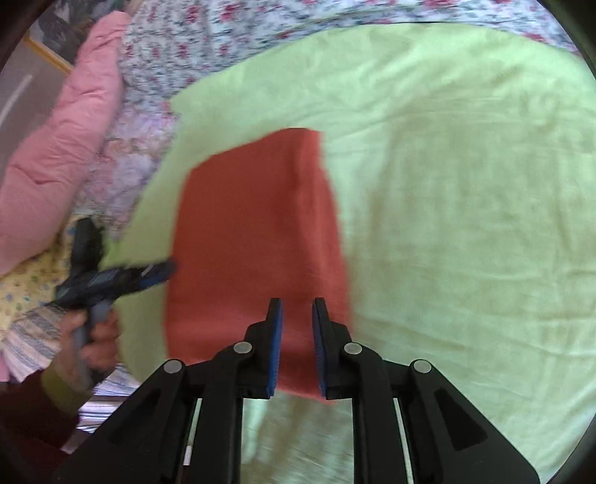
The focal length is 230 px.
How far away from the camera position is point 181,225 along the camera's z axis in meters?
0.29

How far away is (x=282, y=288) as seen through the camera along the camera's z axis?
0.617 feet

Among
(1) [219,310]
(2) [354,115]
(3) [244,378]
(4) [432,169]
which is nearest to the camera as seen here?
(3) [244,378]

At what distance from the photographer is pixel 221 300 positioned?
0.698ft

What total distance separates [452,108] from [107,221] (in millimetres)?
833

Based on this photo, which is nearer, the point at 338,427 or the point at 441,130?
the point at 338,427

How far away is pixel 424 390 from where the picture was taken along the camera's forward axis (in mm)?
54

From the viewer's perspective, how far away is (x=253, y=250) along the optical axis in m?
0.21

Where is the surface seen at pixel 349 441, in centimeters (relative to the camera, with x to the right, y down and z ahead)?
(4.0, 14.7, 12.4)

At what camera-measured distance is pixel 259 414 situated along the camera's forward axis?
0.18 m

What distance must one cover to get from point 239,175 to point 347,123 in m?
0.15

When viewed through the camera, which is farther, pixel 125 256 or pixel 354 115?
pixel 125 256

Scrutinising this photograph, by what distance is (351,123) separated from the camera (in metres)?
0.25

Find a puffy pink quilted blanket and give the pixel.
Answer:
[63,149]

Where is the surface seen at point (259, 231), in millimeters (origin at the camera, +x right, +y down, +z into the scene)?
(-35, -14, 217)

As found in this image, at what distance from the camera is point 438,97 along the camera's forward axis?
18.7cm

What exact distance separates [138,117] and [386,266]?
0.74 m

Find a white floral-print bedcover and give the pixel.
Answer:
(208, 48)

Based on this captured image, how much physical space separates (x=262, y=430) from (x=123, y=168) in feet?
2.24
